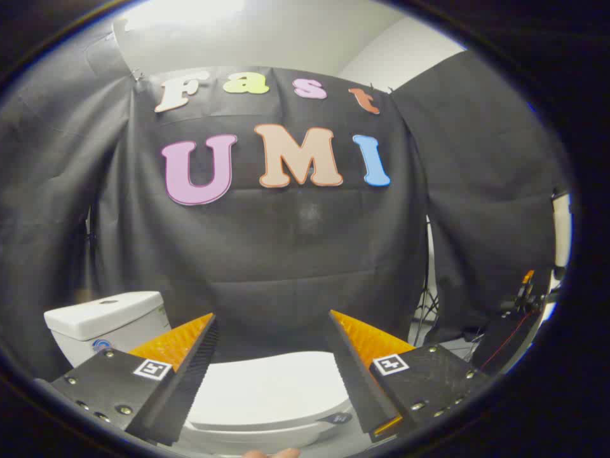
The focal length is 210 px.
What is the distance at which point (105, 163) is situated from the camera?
0.492 m

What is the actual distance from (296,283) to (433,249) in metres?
0.773

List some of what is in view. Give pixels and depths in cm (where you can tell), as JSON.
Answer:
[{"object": "small dark tag", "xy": [338, 418]}, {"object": "black cloth wall", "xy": [267, 254], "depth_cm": 72.6}, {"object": "cistern", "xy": [105, 321], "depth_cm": 17.7}, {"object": "toilet lid", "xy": [273, 388]}]

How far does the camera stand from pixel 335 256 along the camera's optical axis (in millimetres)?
793

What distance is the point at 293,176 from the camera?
78.7 cm

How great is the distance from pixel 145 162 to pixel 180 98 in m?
0.426

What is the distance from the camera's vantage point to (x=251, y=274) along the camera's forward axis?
70.1 centimetres

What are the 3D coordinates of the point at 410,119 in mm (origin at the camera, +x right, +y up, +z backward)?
(703, 787, -1015)

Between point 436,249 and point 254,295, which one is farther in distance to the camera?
point 436,249

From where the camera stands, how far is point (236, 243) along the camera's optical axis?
2.300 ft

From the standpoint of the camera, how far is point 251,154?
29.26 inches

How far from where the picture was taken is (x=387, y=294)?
85.4 centimetres

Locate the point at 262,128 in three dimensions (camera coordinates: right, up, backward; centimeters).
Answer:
(-16.1, 48.5, -76.2)

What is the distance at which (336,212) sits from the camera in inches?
32.40

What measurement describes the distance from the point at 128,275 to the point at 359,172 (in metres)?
1.067

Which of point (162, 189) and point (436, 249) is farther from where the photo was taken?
point (436, 249)

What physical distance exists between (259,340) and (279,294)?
233 millimetres

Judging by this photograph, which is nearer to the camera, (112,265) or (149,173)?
(112,265)
